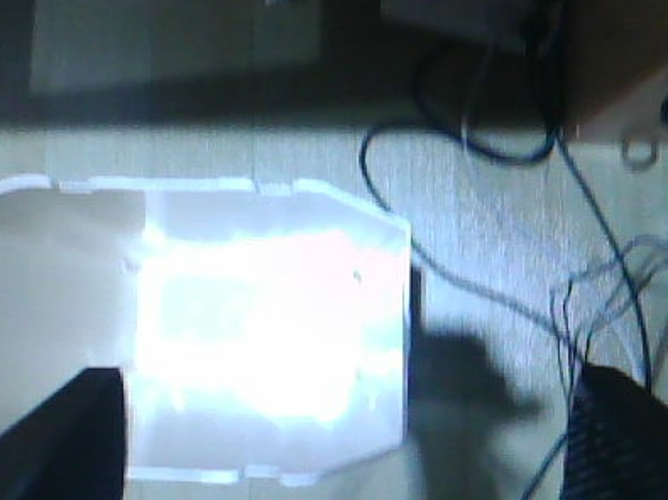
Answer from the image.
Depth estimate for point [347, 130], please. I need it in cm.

102.1 cm

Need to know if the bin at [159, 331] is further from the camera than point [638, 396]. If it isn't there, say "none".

yes

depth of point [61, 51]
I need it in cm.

103.5 cm

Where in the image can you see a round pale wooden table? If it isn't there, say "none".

none

